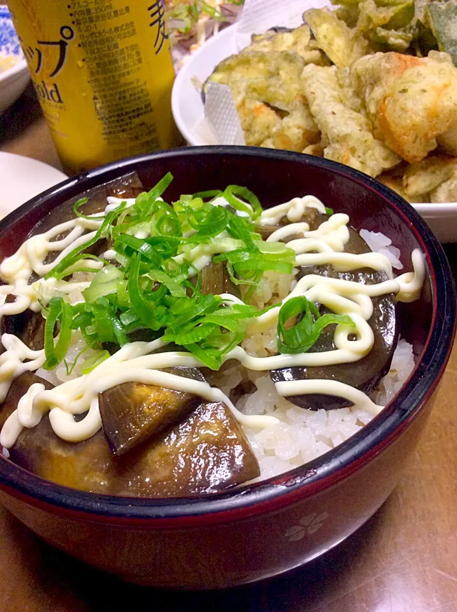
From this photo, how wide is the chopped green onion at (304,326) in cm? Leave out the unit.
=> 1.6
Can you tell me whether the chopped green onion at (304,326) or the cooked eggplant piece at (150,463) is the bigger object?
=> cooked eggplant piece
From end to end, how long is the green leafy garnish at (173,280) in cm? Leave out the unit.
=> 8.7
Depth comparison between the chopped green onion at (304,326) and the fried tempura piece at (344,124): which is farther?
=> fried tempura piece
